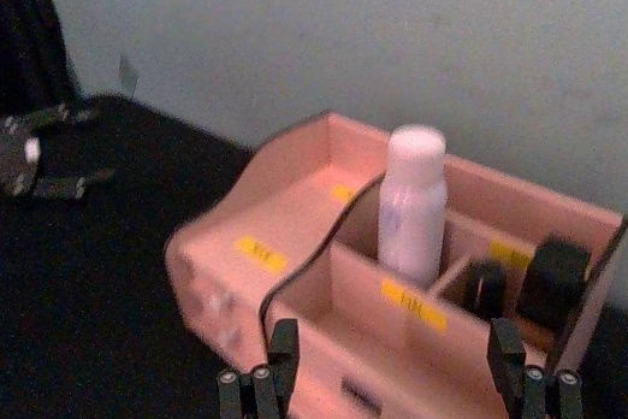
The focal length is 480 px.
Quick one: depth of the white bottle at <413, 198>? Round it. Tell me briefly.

Around 29 cm.

